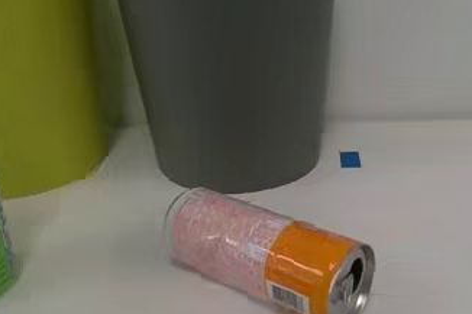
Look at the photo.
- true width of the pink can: 0.054 metres.
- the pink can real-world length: 0.134 metres.
